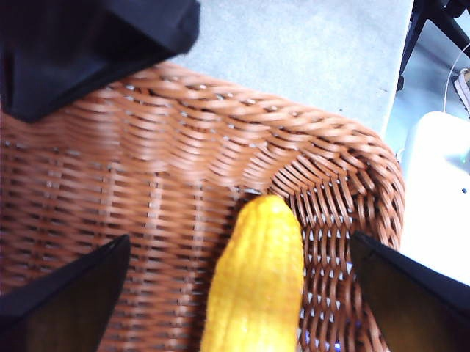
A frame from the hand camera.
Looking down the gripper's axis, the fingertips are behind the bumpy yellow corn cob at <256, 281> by 0.7 inches.
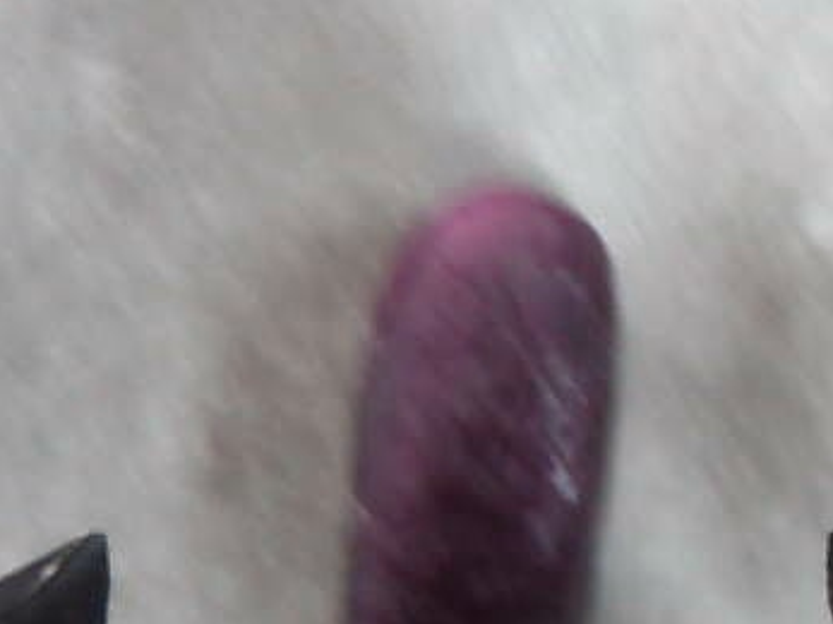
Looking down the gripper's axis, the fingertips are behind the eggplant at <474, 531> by 1.0 inches.
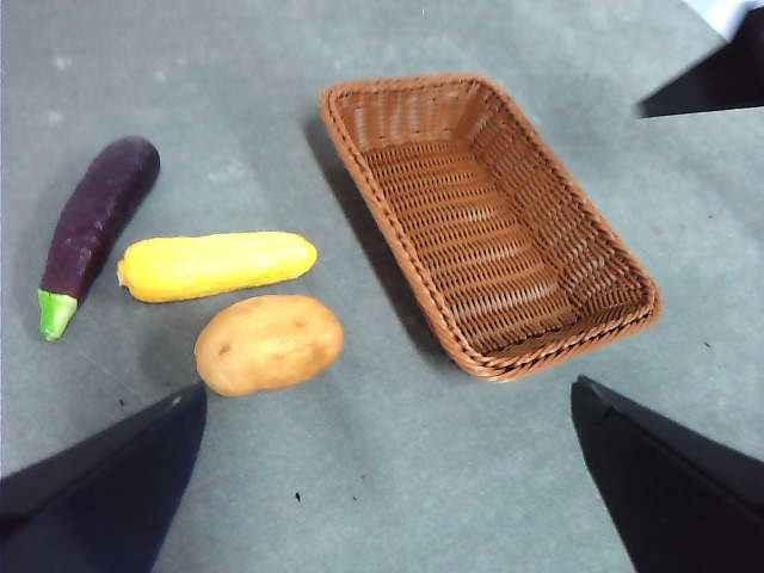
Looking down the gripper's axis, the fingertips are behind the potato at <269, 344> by 7.0 inches.
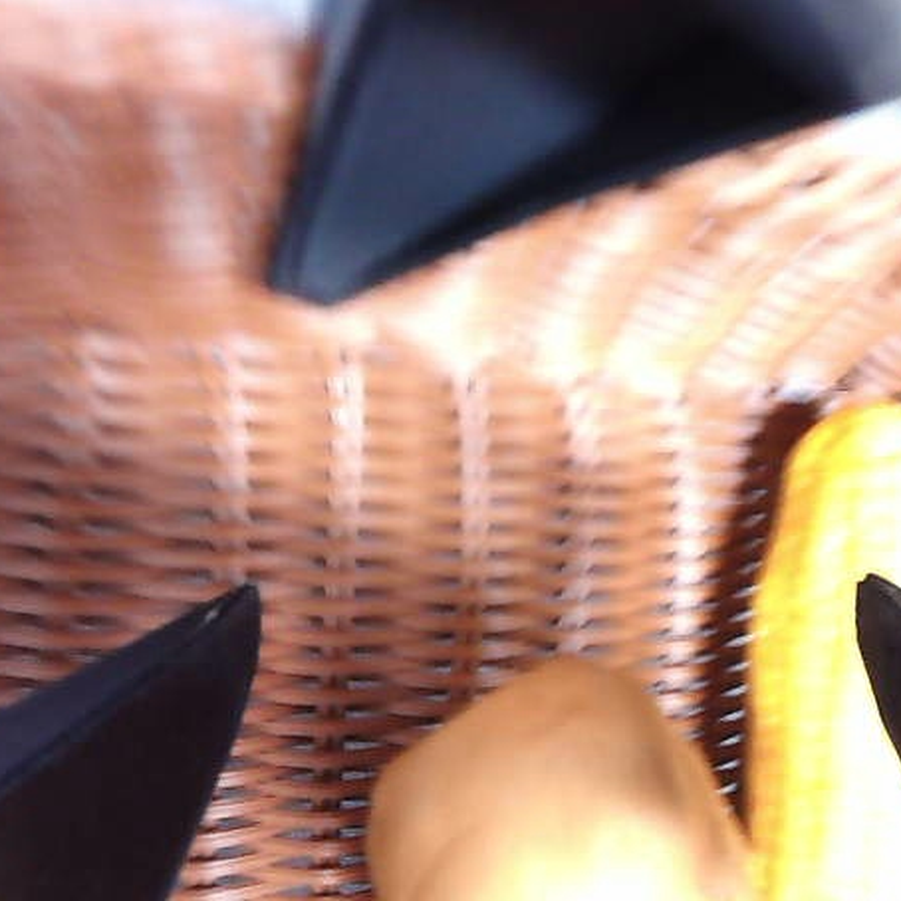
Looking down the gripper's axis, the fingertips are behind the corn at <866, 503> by 2.7 inches.
